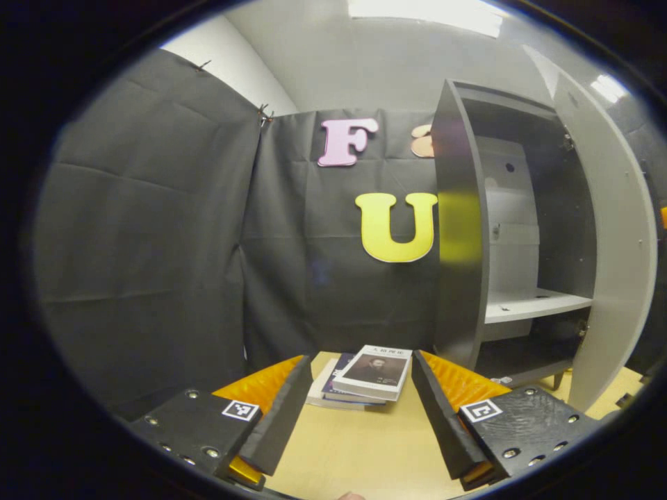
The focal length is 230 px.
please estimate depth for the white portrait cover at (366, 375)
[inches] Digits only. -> 21.1
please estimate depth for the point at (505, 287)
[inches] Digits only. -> 23.1
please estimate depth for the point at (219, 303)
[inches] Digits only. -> 34.7
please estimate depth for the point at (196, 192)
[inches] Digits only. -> 32.3
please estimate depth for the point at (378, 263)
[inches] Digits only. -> 37.3
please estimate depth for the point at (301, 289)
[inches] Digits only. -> 40.1
